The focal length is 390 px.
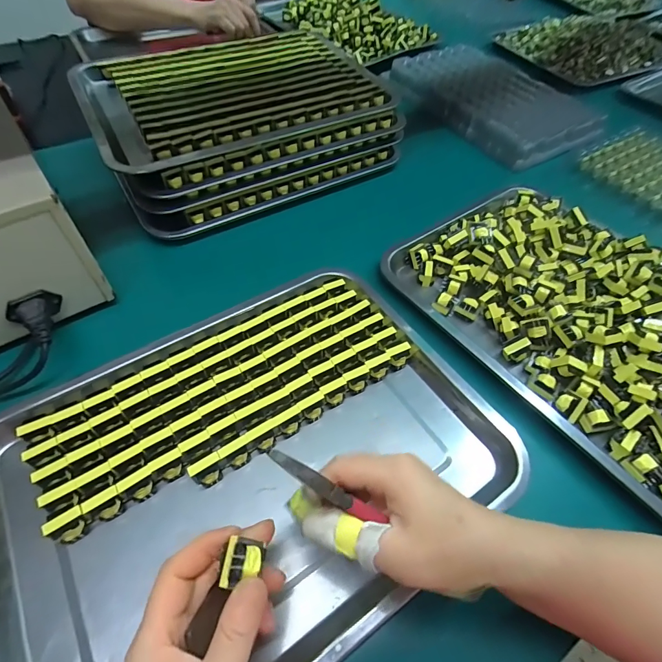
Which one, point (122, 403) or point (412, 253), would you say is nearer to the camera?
point (122, 403)

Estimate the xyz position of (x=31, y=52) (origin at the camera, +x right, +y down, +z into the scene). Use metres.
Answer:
(-0.608, -0.565, 0.781)

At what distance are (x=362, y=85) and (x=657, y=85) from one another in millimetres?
697

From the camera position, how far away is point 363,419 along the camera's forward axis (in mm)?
363

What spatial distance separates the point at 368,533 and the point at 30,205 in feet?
1.134

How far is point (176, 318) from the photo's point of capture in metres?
0.685

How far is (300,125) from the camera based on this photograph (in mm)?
493

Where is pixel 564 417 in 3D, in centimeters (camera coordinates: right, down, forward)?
(20.4, 7.6, 33.6)

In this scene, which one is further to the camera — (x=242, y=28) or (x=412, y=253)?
(x=242, y=28)

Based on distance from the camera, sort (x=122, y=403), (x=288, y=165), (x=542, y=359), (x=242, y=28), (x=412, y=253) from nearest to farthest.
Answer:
(x=122, y=403) → (x=542, y=359) → (x=412, y=253) → (x=288, y=165) → (x=242, y=28)

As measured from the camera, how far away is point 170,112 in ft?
1.579

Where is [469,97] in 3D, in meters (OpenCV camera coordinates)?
(0.241, -0.406, 0.672)

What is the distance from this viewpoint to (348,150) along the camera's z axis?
1.823 feet

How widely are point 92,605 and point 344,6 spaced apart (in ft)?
3.423

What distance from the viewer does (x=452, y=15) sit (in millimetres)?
1070

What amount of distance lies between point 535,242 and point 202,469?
42.9cm

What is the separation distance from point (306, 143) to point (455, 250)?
24.0cm

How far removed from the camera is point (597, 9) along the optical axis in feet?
3.386

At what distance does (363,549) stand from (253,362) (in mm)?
199

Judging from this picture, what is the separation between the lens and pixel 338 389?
346 mm

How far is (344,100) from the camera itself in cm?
51.0

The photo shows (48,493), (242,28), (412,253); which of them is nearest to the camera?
(48,493)
